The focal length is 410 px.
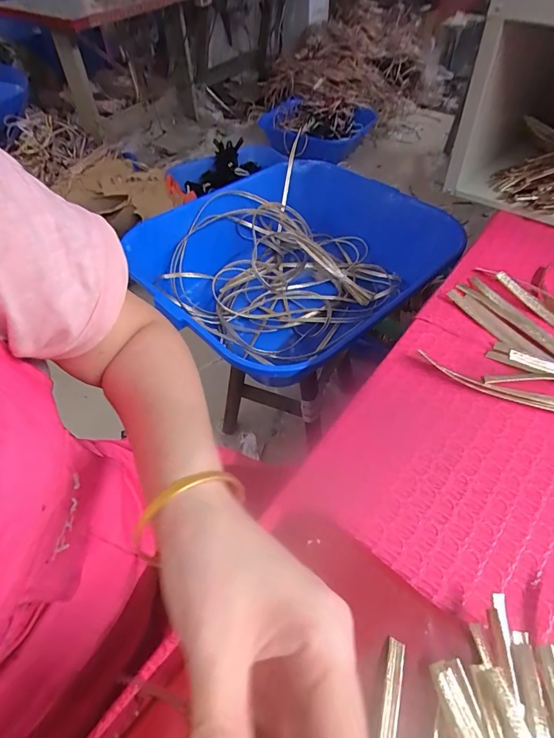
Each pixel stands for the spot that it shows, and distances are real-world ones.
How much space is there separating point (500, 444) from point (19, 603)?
37.6 centimetres

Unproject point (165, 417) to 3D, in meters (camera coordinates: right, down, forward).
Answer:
(-0.069, 0.031, 0.257)

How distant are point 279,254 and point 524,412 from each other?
31.39 inches

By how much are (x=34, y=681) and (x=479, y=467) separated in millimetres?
378

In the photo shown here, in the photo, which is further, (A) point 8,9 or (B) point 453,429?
(A) point 8,9

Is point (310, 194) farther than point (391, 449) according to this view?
Yes

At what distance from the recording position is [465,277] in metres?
0.514

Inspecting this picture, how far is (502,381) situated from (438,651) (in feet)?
0.828

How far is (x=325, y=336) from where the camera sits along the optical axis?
0.873 metres

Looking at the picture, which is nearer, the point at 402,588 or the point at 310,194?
the point at 402,588

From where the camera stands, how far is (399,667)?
0.247 metres

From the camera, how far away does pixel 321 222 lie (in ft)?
3.977

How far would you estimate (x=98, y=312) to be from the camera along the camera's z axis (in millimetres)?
267

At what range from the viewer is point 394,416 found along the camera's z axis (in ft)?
1.276

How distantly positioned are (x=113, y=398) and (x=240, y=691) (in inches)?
8.84

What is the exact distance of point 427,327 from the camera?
0.465 m

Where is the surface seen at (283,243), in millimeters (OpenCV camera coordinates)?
(17, -320, 1049)

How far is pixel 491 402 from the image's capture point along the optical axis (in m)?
0.397

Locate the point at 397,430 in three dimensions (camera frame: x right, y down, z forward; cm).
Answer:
(11.0, 5.7, 37.8)

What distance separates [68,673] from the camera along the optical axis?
0.313 m

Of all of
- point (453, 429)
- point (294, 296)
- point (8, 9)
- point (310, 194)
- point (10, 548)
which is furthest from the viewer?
point (8, 9)

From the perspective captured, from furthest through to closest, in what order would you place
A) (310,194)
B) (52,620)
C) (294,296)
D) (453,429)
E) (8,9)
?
(8,9) → (310,194) → (294,296) → (453,429) → (52,620)

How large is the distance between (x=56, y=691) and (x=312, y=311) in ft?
2.459
